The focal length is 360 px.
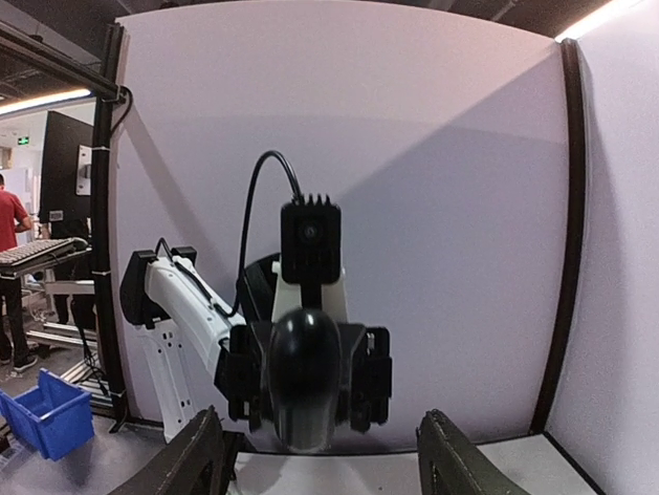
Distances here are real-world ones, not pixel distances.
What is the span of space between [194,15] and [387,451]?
104.2cm

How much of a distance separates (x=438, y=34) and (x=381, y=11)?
0.124 metres

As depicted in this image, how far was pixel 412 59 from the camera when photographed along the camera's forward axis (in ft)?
2.069

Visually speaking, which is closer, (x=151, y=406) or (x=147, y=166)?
(x=147, y=166)

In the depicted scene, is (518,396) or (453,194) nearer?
(453,194)

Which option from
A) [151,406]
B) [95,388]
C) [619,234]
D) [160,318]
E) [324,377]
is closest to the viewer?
[324,377]

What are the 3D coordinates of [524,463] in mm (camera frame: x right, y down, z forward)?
(420, 459, 596)

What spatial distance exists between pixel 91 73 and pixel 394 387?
861mm

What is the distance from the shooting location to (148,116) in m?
0.628

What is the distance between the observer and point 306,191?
65.8 cm

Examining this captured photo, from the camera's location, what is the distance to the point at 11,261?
52.9 centimetres

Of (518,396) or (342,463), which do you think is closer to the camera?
(342,463)

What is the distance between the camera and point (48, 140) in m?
0.548

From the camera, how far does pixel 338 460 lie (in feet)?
2.157

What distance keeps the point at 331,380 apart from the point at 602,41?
885 millimetres

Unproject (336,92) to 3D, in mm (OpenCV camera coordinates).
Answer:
(15, -292, 636)

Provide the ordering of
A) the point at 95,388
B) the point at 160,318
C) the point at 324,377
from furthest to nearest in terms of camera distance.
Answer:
the point at 95,388
the point at 160,318
the point at 324,377

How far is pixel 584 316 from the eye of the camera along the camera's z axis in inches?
25.65

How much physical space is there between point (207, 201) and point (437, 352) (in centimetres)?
55.4

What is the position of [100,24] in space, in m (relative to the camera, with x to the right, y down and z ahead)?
(-2.245, -2.199, 2.552)

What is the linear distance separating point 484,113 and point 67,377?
128.0 centimetres

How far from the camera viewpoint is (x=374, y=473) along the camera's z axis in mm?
615

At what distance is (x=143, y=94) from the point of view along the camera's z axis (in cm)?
62.2
